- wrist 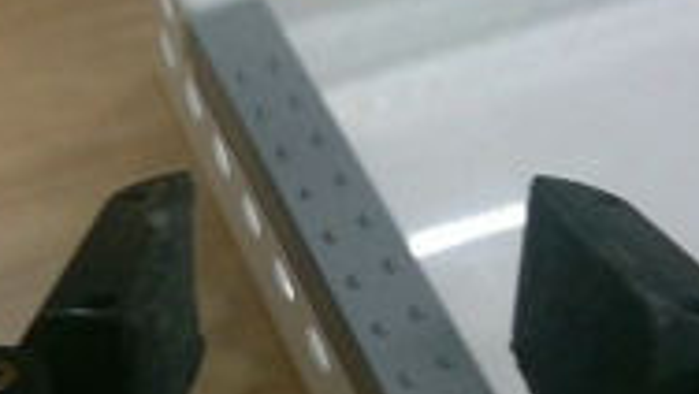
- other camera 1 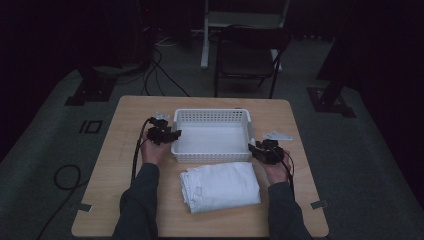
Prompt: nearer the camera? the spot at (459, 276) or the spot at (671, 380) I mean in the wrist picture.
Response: spot at (671, 380)

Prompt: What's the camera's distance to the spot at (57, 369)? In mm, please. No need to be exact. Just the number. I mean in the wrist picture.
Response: 73

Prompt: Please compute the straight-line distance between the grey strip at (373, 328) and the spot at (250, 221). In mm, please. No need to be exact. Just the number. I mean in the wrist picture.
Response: 84

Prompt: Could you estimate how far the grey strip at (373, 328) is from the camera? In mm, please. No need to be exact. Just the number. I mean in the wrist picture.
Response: 85

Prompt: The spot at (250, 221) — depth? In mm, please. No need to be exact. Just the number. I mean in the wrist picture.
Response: 166

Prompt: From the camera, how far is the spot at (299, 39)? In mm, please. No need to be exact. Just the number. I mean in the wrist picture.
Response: 211

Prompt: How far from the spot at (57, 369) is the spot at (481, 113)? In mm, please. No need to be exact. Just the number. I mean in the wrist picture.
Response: 158

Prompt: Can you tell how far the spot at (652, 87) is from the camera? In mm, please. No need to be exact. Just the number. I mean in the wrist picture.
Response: 230

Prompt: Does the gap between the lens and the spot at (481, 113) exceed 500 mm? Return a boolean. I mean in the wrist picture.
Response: False

